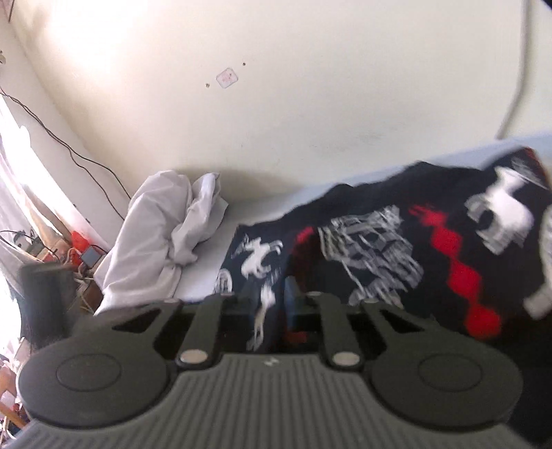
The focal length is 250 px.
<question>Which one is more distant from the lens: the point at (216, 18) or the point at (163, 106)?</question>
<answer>point at (163, 106)</answer>
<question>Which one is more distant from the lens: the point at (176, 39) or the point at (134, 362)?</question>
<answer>point at (176, 39)</answer>
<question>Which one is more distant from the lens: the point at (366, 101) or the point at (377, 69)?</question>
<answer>point at (366, 101)</answer>
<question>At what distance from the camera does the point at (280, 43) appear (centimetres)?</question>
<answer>24.2</answer>
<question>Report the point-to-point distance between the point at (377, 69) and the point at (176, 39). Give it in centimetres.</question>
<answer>27.2</answer>
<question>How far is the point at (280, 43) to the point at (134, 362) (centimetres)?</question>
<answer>31.8</answer>
